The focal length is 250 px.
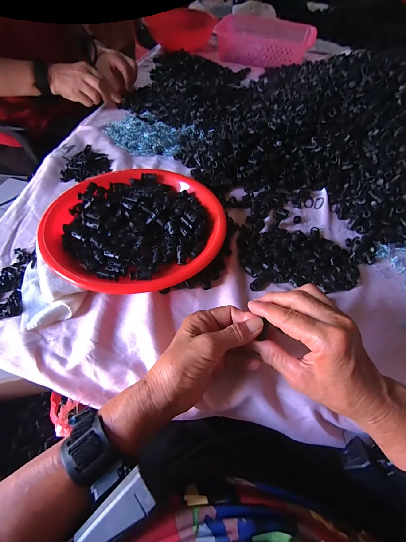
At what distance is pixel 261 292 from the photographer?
349 mm

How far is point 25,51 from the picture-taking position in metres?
0.567

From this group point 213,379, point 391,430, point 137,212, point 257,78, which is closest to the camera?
point 391,430

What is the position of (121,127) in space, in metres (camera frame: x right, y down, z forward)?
(-0.170, -0.300, 0.521)

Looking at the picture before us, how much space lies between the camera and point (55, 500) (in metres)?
0.188

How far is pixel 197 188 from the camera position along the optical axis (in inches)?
16.75

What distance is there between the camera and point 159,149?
507 millimetres

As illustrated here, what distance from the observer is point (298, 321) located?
0.230 m

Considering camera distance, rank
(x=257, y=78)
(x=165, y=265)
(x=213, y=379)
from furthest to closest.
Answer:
(x=257, y=78) > (x=165, y=265) > (x=213, y=379)

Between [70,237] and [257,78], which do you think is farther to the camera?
[257,78]

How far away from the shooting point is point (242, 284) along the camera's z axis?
1.161 ft

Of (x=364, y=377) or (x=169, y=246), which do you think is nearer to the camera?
(x=364, y=377)

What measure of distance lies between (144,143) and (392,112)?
46.4 centimetres

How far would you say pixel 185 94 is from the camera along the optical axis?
1.941 ft

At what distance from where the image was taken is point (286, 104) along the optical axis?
20.83 inches

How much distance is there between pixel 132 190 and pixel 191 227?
0.457ft

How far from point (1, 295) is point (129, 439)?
252 mm

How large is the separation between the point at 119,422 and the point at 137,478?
4.1cm

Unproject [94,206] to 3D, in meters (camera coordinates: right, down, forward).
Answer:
(-0.160, -0.095, 0.367)

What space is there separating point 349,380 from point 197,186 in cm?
34.6

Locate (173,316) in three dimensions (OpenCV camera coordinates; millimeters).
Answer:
(-39, 58, 323)

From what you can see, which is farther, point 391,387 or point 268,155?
point 268,155

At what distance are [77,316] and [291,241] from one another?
31.8 cm
